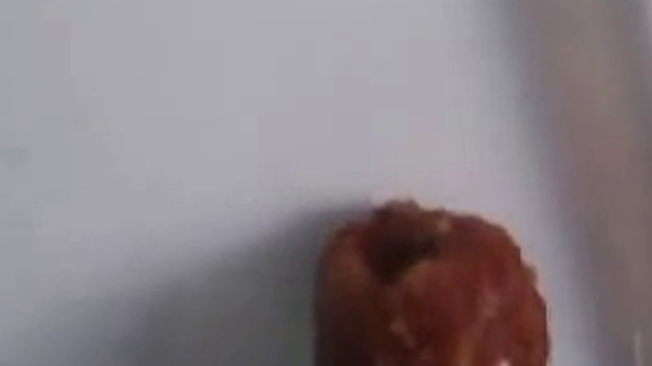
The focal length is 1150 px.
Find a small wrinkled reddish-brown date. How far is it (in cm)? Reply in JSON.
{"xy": [432, 322], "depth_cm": 11.1}
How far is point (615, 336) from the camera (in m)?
0.142
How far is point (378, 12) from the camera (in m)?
0.123
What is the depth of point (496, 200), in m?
0.133
